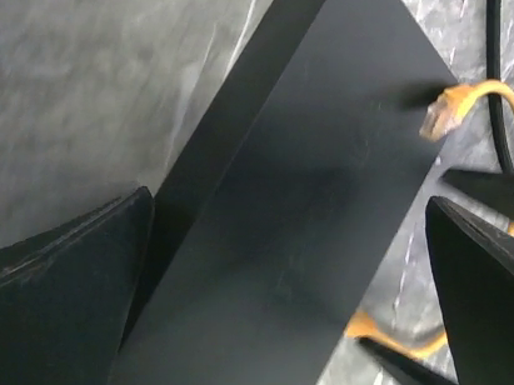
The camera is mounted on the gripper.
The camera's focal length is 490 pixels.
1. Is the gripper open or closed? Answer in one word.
Open
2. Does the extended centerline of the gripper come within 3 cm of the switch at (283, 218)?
Yes
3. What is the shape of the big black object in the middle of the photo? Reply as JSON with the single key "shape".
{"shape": "rectangular box"}
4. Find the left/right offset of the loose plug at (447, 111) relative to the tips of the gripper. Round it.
Right 6 cm
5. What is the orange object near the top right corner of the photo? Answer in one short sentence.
It is a cable with a clear plug on its end.
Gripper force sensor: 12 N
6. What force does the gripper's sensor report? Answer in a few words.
12 N
